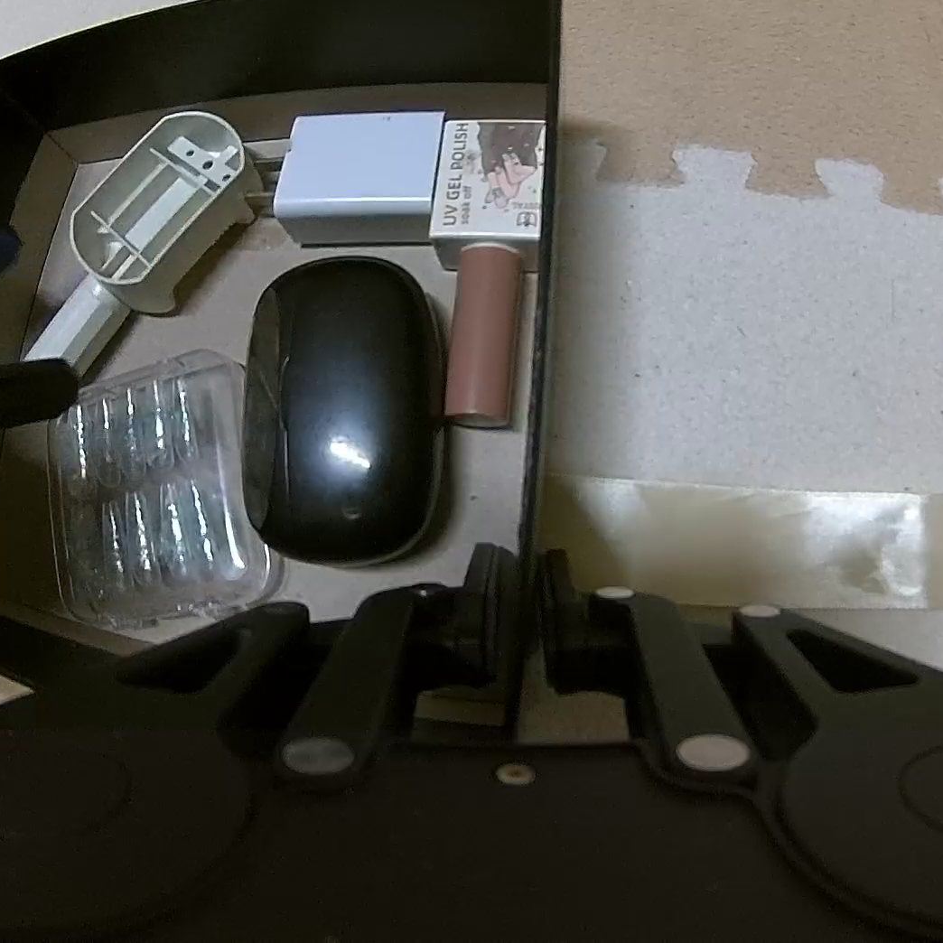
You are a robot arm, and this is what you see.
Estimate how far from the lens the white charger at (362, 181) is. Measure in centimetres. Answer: about 17 cm
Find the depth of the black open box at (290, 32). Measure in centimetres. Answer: about 16 cm
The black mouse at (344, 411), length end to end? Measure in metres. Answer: about 0.07 m
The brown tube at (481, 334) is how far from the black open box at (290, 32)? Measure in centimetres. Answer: about 10 cm
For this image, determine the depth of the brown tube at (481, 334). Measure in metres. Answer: about 0.16 m
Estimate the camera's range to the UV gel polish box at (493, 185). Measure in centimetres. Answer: about 17 cm
